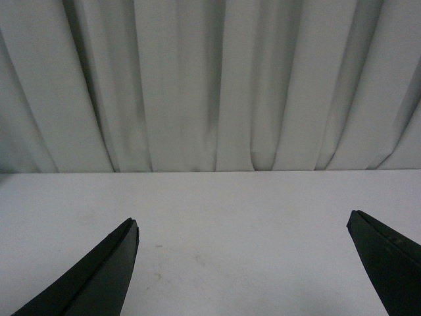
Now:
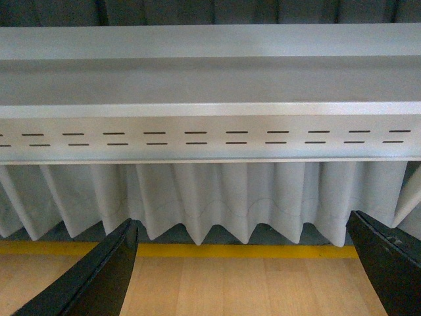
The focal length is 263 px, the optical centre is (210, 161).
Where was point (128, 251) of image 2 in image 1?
on the gripper
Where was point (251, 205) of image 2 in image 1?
hidden
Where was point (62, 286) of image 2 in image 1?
on the gripper
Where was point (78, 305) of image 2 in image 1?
on the gripper
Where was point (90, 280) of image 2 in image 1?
on the gripper
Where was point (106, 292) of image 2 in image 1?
on the gripper
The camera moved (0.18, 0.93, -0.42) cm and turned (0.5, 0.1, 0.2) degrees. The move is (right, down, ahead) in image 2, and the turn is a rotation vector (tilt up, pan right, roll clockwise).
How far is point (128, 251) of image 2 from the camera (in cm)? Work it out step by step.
Same point in image 1: it moves with the camera, so can't triangulate
Estimated depth ≈ 9.0 cm
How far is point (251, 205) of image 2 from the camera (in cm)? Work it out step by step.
Same point in image 1: hidden, so can't triangulate
Estimated depth ≈ 77.1 cm
